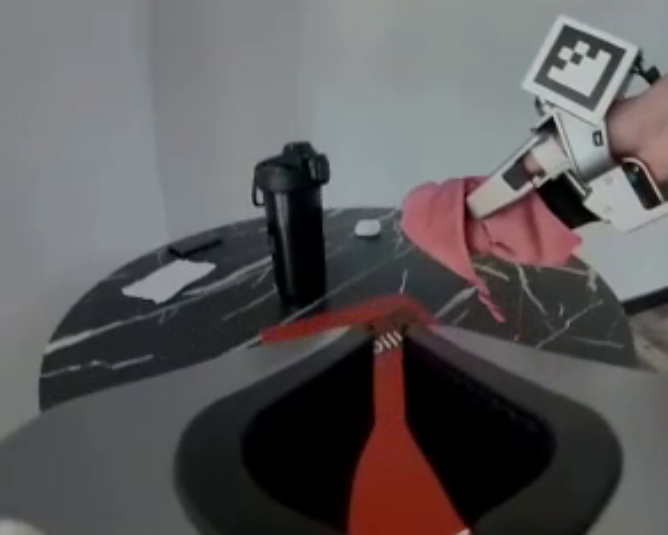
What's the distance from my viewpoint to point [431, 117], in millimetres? Roughly 957 millimetres.
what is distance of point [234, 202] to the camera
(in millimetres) Roughly 1133 millimetres.
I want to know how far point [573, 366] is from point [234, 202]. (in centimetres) Roughly 115.0 centimetres.
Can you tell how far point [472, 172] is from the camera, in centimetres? Roughly 102.9 centimetres.
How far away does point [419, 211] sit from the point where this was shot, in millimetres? Roughly 317 millimetres.
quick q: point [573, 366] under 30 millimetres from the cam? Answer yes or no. No.
